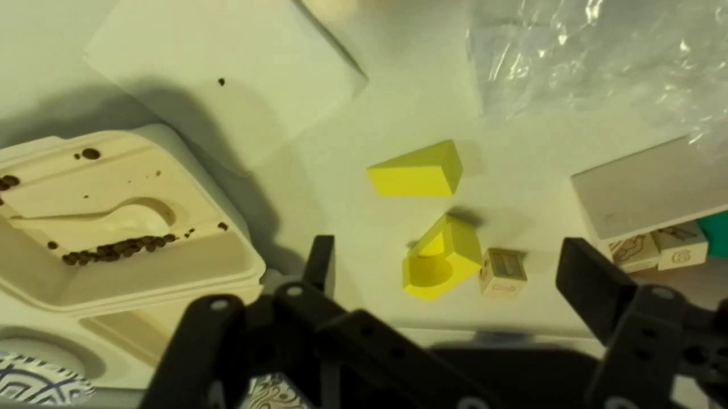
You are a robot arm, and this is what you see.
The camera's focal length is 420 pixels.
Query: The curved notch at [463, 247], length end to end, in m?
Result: It's about 0.07 metres long.
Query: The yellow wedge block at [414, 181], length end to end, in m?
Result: It's about 0.06 metres long.
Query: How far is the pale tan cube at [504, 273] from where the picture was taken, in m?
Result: 0.35 metres from the camera.
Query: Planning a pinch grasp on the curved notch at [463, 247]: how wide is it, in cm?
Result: Somewhere near 5 centimetres.
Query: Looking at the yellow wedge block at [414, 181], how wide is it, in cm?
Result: I'd say 3 centimetres.
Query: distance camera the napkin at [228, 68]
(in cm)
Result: It's about 25 centimetres away.
